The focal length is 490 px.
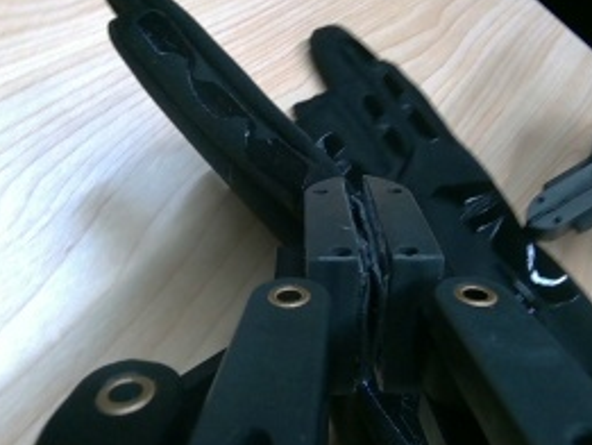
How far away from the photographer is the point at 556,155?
29.6 cm

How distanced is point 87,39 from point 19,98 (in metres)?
0.041

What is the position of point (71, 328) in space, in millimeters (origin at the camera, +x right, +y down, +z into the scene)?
(-65, 31, 145)

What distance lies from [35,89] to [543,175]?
0.257m

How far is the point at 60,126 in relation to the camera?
177mm

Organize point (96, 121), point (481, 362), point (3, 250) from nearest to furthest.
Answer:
1. point (481, 362)
2. point (3, 250)
3. point (96, 121)

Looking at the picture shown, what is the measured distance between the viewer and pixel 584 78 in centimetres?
36.7

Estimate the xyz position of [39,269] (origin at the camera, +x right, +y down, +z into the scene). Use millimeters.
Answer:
(-76, 14, 150)

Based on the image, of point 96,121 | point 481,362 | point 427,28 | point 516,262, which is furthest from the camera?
point 427,28

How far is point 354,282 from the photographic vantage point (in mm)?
84

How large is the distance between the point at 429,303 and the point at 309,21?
22.4 cm

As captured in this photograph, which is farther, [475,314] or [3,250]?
[3,250]

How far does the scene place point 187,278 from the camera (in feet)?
0.543

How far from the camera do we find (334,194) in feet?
0.352

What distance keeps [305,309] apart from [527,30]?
37.7 centimetres

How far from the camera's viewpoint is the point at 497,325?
0.217 feet

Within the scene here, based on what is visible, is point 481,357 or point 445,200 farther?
point 445,200

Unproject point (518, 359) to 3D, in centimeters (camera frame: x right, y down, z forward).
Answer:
(2.8, 1.7, 5.9)

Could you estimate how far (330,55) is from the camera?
0.798 ft

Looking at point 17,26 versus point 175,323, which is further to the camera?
point 17,26

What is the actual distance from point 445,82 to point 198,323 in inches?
8.25

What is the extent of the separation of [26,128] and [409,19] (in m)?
0.232

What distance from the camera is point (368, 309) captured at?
0.288ft
